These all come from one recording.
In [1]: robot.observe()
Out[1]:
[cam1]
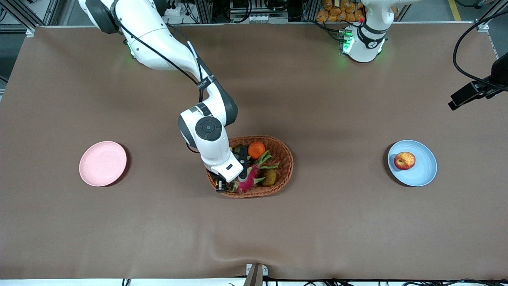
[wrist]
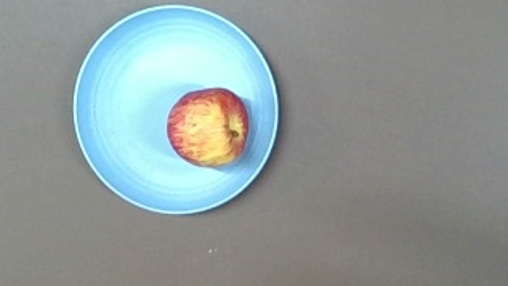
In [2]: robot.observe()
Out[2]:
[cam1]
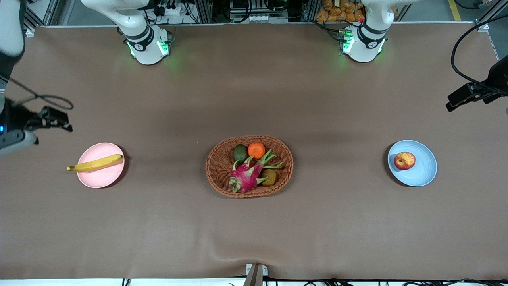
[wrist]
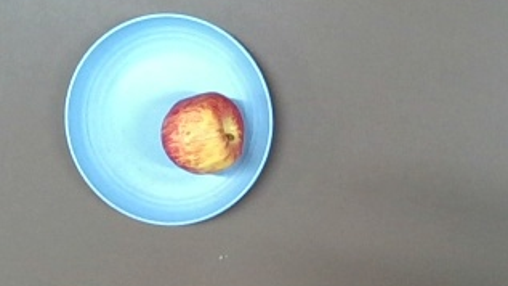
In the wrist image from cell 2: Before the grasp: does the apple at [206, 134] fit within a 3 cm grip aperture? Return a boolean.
false
